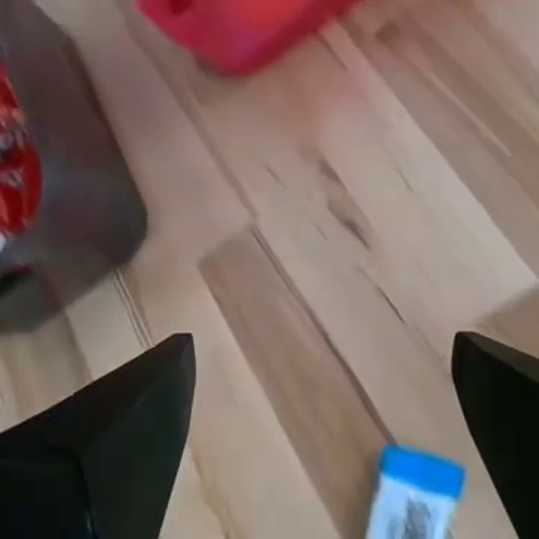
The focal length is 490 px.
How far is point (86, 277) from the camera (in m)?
0.264
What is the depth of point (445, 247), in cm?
21.7
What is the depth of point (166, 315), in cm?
26.4
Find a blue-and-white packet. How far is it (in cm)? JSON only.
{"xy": [422, 479], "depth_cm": 20.0}
